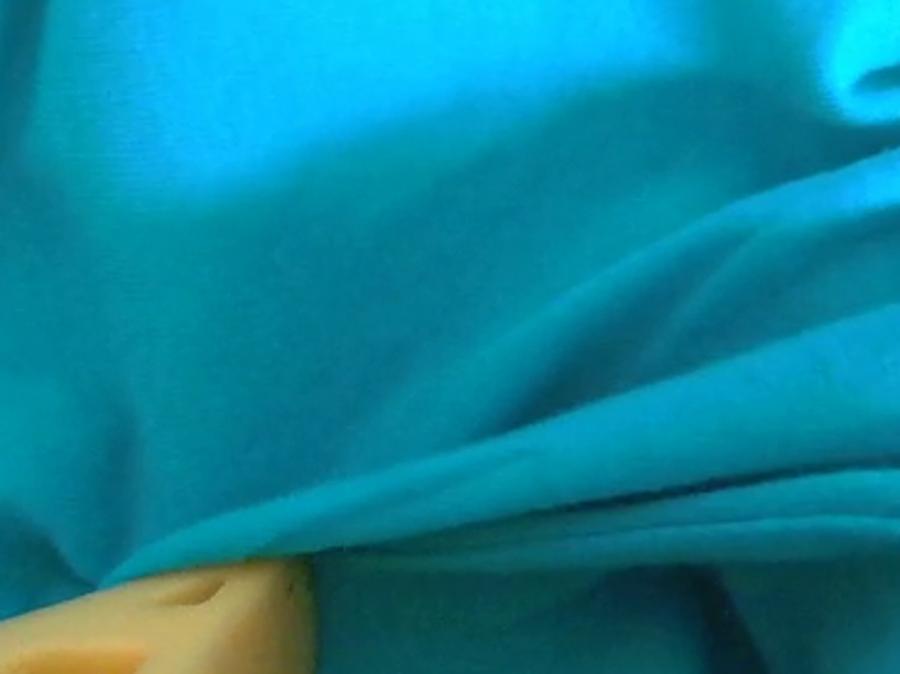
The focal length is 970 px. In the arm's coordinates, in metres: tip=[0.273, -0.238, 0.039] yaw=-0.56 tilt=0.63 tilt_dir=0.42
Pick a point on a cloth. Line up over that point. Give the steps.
Cloth: at (685, 165)
Going straight down, the gripper lands at: (582, 597)
Error right in the picture ~ 0.010 m
Error up in the picture ~ 0.043 m
Picture right, in the arm's axes = (cos(yaw), sin(yaw)) = (cos(-0.56), sin(-0.56)) = (0.847, -0.531)
Picture up, in the arm's axes = (-sin(yaw), cos(yaw)) = (0.531, 0.847)
Move = error right * picture right + error up * picture up = 0.010 * (0.847, -0.531) + 0.043 * (0.531, 0.847) = (0.031, 0.031) m
Target = tip + move = (0.273, -0.238) + (0.031, 0.031) = (0.304, -0.207) m
Length of the move = sqrt(0.031**2 + 0.031**2) = 0.044 m
Already lined up (within 0.02 m)? 0.044 >= 0.02, so no
